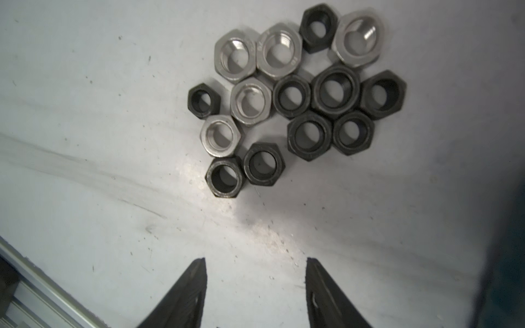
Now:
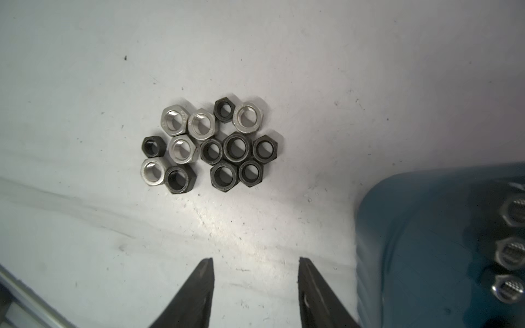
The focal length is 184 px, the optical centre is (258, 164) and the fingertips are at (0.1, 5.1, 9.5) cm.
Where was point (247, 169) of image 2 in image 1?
[342, 129]
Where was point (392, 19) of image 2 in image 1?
out of view
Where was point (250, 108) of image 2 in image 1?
[369, 19]
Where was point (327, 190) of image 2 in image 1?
[466, 166]
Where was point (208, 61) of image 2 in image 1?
out of view
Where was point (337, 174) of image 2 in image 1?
[489, 142]
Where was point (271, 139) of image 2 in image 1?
[397, 76]
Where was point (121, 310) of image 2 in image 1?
[148, 302]
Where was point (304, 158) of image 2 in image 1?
[439, 113]
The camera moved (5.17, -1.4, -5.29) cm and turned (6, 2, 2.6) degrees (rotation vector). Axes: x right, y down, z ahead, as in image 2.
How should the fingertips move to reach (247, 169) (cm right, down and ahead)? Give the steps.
Match in image 1: (342, 129)
Lens distortion: small
Corrected for the turn = (342, 129) rotated by (-6, -2, -2.6) degrees = (332, 146)
Shift in x = 332 - 247 = 85 px
Pixels from centre = 332 - 258 = 74 px
Depth = (focal length · move right - pixels from centre · move ahead) / shift = (184 · 5.17 - 74 · (-5.29)) / 85 = (951.28 - (-391.46)) / 85 = 1342.74 / 85 = 15.8 cm
Right of the camera = (x - centre x) · depth / focal length = (247 - 258) · 15.8 / 184 = -0.9 cm
Down from the camera = (y - centre y) · depth / focal length = (169 - 164) · 15.8 / 184 = 0.4 cm
From the fingertips = (right, down, depth) - fingertips = (-0.9, 0.4, 15.8) - (0.1, 5.1, 9.5) = (-1.0, -4.7, 6.3) cm
Between the fingers? no
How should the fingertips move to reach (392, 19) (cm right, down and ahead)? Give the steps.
Match in image 1: out of view, so can't triangulate
Depth by eye ≈ 14.2 cm
Right of the camera ≈ 10.4 cm
Down from the camera ≈ -10.4 cm
From the fingertips = (right, down, depth) - fingertips = (10.4, -10.4, 14.2) - (0.1, 5.1, 9.5) = (10.3, -15.5, 4.7) cm
Between the fingers? no
